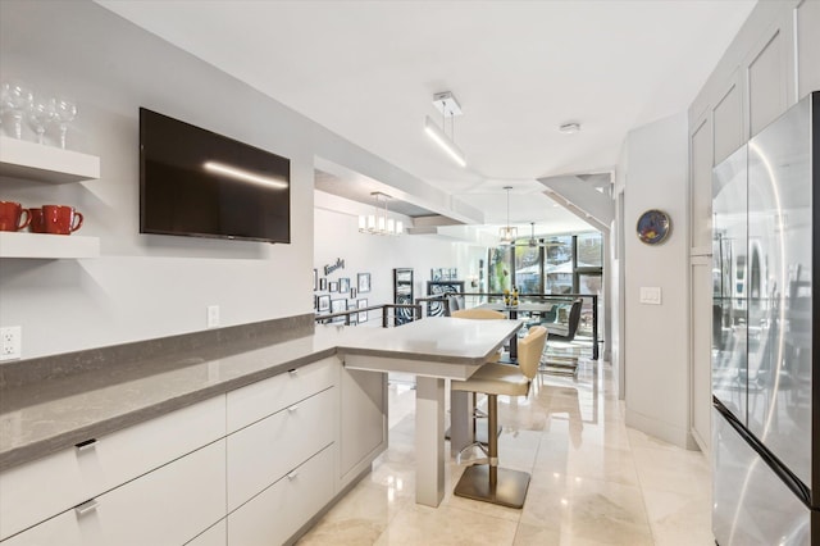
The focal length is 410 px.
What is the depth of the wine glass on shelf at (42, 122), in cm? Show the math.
Edge pixels: (43, 100), (37, 142)
True size ≈ 15.1 cm
Apparent size = √((43 − 37)² + (142 − 100)²) = 42 px
Depth = focal length × true size / apparent size = 410 × 15.1 / 42 = 147.4 cm
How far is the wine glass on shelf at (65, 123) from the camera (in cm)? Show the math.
Edge pixels: (61, 99), (66, 148)
True size ≈ 17.9 cm
Apparent size = √((66 − 61)² + (148 − 99)²) = 49 px
Depth = focal length × true size / apparent size = 410 × 17.9 / 49 = 149.8 cm
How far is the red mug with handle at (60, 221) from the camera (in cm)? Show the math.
Edge pixels: (43, 218), (84, 218)
True size ≈ 14.5 cm
Apparent size = 84 − 43 = 41 px
Depth = focal length × true size / apparent size = 410 × 14.5 / 41 = 145.0 cm
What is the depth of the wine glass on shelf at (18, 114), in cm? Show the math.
Edge pixels: (17, 85), (17, 139)
True size ≈ 18.4 cm
Apparent size = 139 − 85 = 54 px
Depth = focal length × true size / apparent size = 410 × 18.4 / 54 = 139.7 cm
